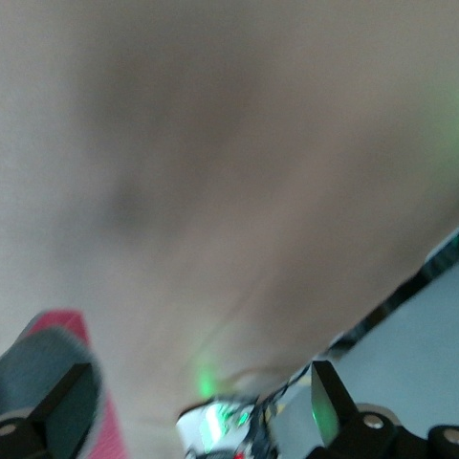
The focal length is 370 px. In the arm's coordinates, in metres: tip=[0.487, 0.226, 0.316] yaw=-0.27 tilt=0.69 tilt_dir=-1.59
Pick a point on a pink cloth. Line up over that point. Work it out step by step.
Pink cloth: pixel (109, 445)
Where the gripper would land: (152, 82)
Offset right in the picture ≈ -0.058 m
Offset up in the picture ≈ -0.077 m
Picture right, in the arm's axes = (cos(yaw), sin(yaw)) = (cos(-0.27), sin(-0.27)) = (0.964, -0.267)
Picture up, in the arm's axes = (-sin(yaw), cos(yaw)) = (0.267, 0.964)
Move = offset right · picture right + offset up · picture up = -0.058 · (0.964, -0.267) + (-0.077) · (0.267, 0.964) = (-0.076, -0.059) m
Target = tip + move = (0.487, 0.226) + (-0.076, -0.059) = (0.411, 0.167) m
Length of the move = √((-0.076)² + (-0.059)²) = 0.096 m
Already lined up (within 0.02 m)? 0.096 ≥ 0.02, so no
